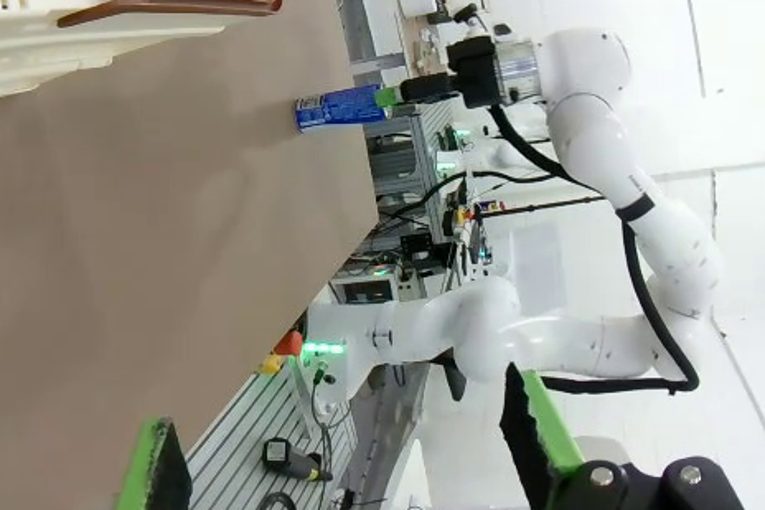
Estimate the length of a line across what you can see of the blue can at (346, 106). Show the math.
Real span ≈ 14.6 cm
Edges: (296, 114), (396, 99)
Span in pixels = √((396 - 296)² + (114 - 99)²) = 101 px
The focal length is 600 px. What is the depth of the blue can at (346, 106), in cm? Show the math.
Distance from the camera = focal length × real span / span in pixels = 600 × 14.6 / 101 = 86.7 cm
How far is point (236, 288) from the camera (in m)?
0.649
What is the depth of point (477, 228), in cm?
329.6
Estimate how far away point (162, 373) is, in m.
0.510
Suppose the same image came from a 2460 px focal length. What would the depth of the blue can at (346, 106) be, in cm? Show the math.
Distance from the camera = focal length × real span / span in pixels = 2460 × 14.6 / 101 = 355.6 cm
